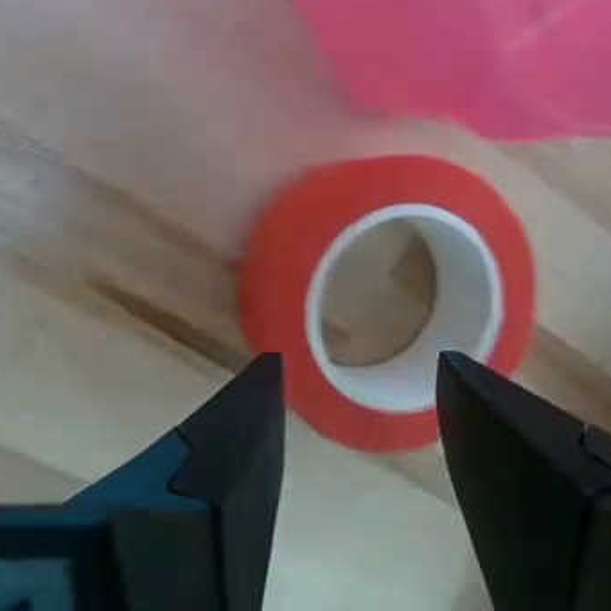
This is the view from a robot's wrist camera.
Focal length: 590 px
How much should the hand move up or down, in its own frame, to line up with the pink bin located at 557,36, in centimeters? The gripper should go 6.2 centimeters up.
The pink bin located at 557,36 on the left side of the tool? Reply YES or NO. NO
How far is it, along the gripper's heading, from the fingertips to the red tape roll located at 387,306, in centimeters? It's 3.8 centimeters.
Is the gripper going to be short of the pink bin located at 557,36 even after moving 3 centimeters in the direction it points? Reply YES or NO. YES
